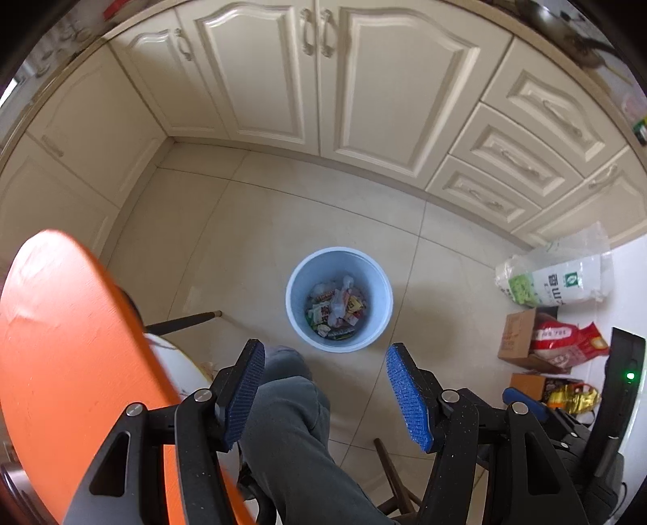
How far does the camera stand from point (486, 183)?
534 mm

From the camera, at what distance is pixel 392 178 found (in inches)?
29.55

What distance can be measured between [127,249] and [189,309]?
44.3cm

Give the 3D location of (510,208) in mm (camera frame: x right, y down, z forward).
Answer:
(508, -190, 544)

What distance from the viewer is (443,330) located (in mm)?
810

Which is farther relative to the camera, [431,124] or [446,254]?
[446,254]

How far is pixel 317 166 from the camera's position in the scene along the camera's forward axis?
89.4 cm

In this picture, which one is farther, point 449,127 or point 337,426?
point 337,426

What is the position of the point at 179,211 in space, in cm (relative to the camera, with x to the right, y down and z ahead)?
(-58.1, -26.3, 88.0)

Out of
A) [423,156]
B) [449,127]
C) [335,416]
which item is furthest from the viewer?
[335,416]

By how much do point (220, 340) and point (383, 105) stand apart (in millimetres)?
848

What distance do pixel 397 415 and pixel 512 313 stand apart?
594 mm

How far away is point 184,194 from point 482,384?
4.509 feet

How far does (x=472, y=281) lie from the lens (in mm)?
842

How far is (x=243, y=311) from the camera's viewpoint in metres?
0.805

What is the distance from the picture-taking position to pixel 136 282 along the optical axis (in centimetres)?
83.9

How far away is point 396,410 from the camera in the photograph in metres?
0.746

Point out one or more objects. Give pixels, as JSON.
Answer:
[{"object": "rice bag", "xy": [562, 278]}, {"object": "light blue trash bin", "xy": [296, 278]}]
